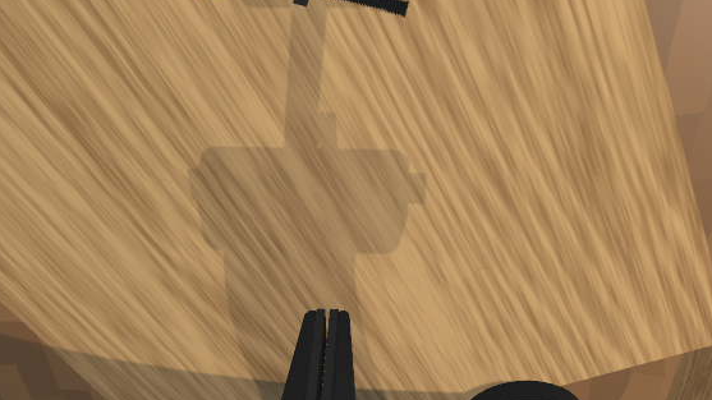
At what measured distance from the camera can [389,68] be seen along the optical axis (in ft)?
1.013

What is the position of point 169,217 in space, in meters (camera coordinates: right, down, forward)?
(-0.108, 0.010, 0.370)

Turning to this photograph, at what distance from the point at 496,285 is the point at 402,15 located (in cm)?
18.0

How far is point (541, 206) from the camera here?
1.144 feet

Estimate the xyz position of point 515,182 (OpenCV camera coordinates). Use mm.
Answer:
(87, -10, 341)

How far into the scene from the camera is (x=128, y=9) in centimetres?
30.1

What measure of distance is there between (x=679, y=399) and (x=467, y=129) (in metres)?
1.618

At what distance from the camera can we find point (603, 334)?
0.401 metres

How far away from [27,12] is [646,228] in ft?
1.115

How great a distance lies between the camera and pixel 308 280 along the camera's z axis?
390 mm

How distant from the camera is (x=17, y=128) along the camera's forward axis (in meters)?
0.342

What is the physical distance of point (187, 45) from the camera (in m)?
0.309

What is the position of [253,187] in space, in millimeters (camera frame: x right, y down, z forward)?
(-57, -7, 354)

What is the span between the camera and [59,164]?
13.91 inches

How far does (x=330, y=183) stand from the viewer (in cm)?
34.9

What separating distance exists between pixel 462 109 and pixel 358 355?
0.192 meters

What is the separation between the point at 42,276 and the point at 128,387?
108mm
